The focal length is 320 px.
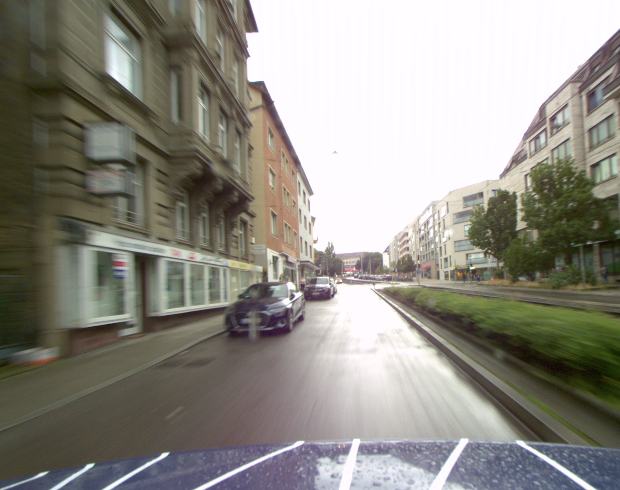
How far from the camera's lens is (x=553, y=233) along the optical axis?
859 inches

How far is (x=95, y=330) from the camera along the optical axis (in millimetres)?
7210

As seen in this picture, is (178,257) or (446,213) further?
(446,213)

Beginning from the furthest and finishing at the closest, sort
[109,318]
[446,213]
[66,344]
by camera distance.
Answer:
[446,213] > [109,318] > [66,344]

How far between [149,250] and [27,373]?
356cm

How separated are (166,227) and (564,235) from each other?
80.7ft

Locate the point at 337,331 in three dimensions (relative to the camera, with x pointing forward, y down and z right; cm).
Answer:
(952, 266, 90)

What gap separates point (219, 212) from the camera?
46.1ft

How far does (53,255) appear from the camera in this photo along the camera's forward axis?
7103 mm

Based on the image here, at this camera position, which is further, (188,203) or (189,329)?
(188,203)

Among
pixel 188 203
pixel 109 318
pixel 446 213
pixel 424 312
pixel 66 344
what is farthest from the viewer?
pixel 446 213

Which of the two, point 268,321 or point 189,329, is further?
point 189,329

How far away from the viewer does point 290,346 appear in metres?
7.73

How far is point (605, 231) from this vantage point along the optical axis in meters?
20.4

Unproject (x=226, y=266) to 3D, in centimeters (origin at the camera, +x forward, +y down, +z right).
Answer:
(1389, 95, -330)

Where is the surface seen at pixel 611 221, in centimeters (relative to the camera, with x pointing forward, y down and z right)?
(2003, -174, 2154)

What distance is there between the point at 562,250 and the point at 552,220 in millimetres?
2969

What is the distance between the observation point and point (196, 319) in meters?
11.7

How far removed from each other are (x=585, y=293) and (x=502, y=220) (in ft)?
47.3

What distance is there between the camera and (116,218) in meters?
9.11

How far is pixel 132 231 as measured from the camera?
9518mm

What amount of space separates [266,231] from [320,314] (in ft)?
32.0

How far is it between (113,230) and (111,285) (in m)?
1.32
